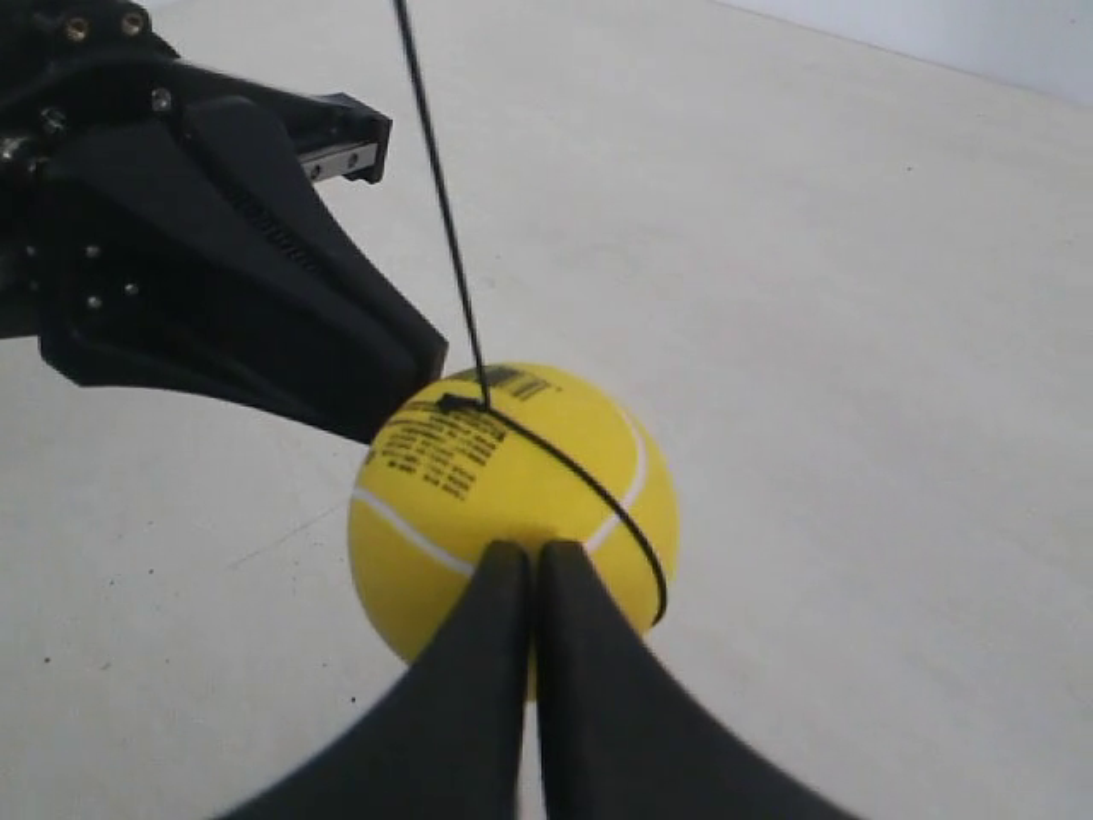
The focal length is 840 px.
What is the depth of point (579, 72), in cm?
62.7
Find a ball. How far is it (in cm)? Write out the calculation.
Position in the image: (513, 468)
Endpoints: (348, 526), (674, 486)
Size in the image = sqrt((674 - 348)^2 + (526 - 486)^2) = 328 px
Physical size ≈ 4.9 cm
Distance = focal length * physical size / size in the image = 840 * 4.9 / 328 = 12.5 cm
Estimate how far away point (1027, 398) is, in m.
0.33
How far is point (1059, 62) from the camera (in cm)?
51.2
